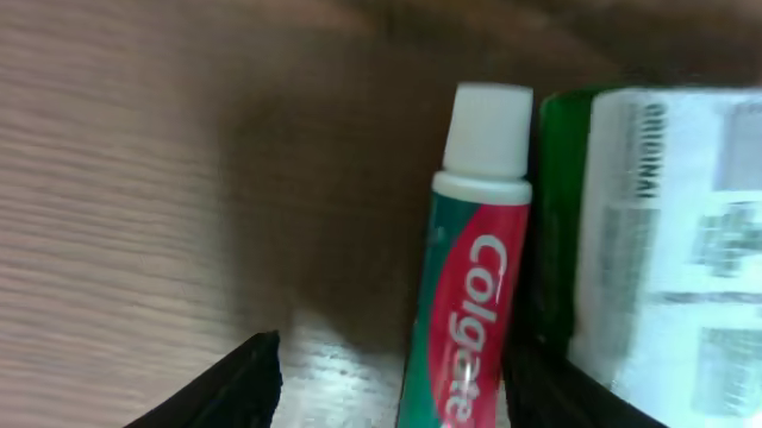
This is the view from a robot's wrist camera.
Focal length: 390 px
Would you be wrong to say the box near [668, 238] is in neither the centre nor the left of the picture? no
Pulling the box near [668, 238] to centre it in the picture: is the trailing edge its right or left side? right
